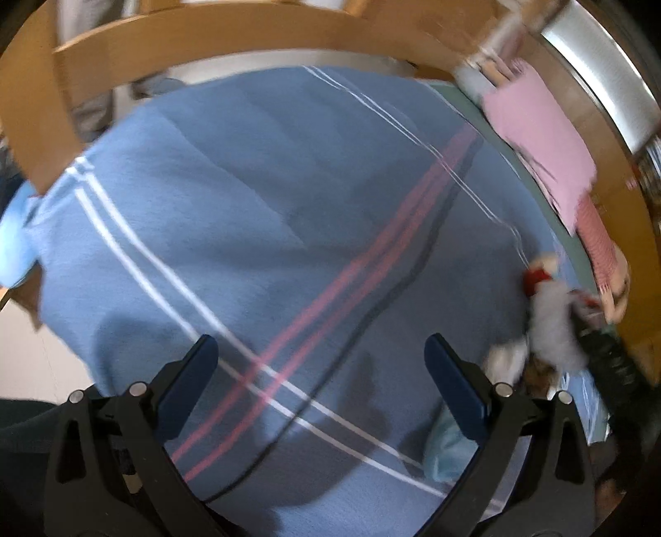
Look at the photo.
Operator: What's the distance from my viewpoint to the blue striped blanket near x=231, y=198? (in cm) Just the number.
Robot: 15.6
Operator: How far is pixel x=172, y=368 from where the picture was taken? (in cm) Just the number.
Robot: 7.6
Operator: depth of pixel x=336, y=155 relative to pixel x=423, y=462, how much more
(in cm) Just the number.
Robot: 8.0
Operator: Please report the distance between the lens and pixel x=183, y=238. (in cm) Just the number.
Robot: 13.2
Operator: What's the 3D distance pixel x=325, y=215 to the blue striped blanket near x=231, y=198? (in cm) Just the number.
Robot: 6.7
